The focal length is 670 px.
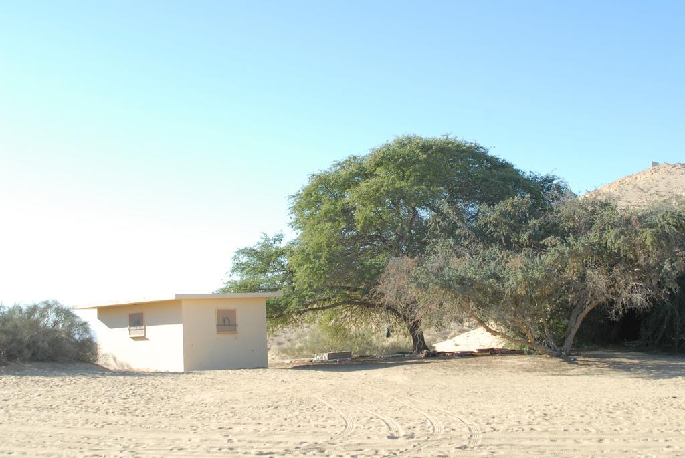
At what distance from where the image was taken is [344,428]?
36.4 ft

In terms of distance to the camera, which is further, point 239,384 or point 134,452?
point 239,384

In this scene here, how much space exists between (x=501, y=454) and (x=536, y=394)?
22.0ft

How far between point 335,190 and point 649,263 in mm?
11403

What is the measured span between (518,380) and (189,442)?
11.2 meters

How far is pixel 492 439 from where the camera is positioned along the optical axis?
995cm

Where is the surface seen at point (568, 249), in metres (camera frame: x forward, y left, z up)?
(18.75, -6.31, -0.58)

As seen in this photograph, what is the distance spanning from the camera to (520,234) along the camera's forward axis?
20.7 metres

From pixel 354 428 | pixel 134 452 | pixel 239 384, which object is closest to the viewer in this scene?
pixel 134 452

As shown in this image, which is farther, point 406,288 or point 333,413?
point 406,288

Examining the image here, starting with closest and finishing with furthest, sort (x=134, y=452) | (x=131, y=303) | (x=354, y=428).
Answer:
(x=134, y=452), (x=354, y=428), (x=131, y=303)

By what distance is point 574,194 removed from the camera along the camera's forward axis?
21.2 metres

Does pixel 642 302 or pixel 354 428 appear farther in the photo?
pixel 642 302

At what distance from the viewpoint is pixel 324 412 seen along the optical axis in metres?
12.9

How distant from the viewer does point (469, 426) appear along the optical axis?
440 inches

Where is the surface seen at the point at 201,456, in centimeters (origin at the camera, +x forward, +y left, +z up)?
(890, 188, -302)

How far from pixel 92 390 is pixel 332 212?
1096 cm

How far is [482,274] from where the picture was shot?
18.6 meters

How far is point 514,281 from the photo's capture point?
60.1 feet

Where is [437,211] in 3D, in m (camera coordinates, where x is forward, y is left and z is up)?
(23.75, -3.35, 0.62)

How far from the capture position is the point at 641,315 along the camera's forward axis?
26.2m

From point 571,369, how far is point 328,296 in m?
8.81

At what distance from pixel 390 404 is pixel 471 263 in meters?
6.55
